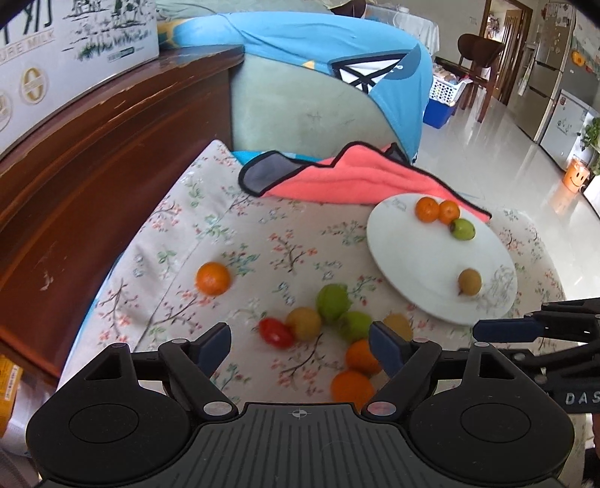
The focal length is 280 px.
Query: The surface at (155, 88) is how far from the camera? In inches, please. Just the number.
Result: 7.9
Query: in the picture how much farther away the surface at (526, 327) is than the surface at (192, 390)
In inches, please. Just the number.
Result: 3.2
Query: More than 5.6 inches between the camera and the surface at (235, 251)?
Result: Yes
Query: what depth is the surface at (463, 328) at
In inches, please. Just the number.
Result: 9.5
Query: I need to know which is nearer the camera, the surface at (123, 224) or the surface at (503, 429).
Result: surface at (503, 429)
